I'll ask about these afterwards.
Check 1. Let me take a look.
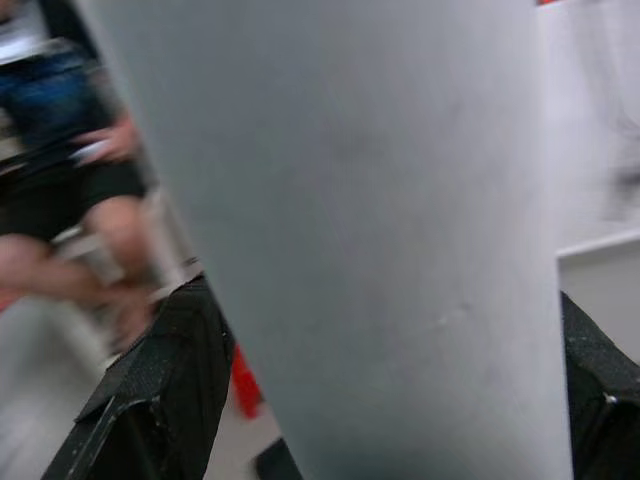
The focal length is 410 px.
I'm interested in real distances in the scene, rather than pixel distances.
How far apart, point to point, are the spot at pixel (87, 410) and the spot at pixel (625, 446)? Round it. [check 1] 3 inches
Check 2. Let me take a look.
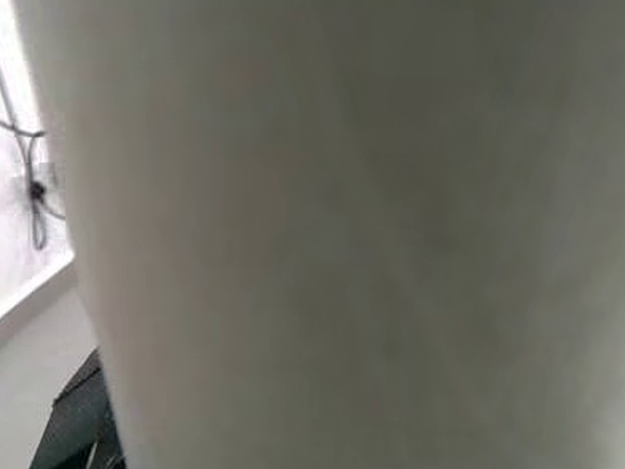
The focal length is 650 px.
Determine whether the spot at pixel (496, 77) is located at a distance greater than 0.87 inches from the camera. yes
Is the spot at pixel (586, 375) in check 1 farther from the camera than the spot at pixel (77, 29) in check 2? yes
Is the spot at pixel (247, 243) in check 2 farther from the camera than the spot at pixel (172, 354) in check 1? no
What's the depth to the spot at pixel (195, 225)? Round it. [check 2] 2 inches
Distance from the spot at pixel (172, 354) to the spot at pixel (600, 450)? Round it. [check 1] 3 inches
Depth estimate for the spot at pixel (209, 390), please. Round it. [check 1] 3 inches
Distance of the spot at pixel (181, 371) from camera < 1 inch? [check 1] no
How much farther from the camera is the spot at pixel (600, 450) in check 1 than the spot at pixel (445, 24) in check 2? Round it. 1 inch
